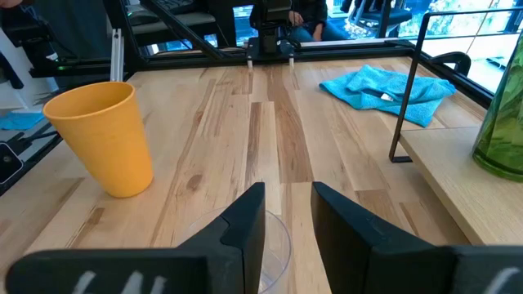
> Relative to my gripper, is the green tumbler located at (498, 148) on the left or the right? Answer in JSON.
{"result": "right"}
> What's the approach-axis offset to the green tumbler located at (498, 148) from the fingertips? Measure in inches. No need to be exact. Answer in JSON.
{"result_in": 6}
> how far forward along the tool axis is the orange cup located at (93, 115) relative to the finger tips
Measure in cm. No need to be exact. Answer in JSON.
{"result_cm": 14}
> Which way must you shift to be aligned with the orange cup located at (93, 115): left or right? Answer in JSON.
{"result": "left"}
